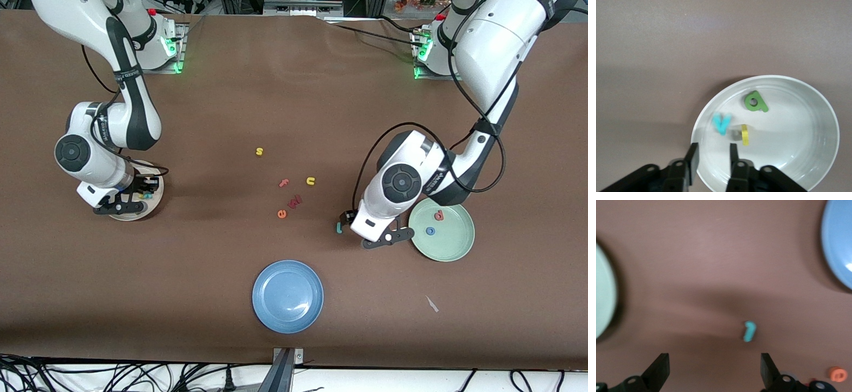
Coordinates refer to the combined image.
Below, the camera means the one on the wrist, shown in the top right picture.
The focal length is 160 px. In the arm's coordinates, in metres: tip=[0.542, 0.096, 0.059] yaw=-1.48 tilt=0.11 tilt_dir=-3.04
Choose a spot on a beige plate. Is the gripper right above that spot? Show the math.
Beige plate: pixel (804, 140)
Where the gripper would land: (716, 130)
Gap right in the picture ≈ 0.128 m
Gap up in the picture ≈ -0.020 m
Picture right, in the arm's axes = (cos(yaw), sin(yaw)) = (cos(-1.48), sin(-1.48)) = (0.091, -0.996)
Picture up, in the arm's axes = (-sin(yaw), cos(yaw)) = (0.996, 0.091)
Move = gap right × picture right + gap up × picture up = 0.128 × (0.091, -0.996) + (-0.020) × (0.996, 0.091) = (-0.008, -0.129) m
Target = tip + move = (0.542, 0.096) + (-0.008, -0.129) = (0.534, -0.033) m
Distance to move = √((-0.008)² + (-0.129)²) = 0.129 m
Lined up (within 0.02 m)? 0.129 ≥ 0.02, so no
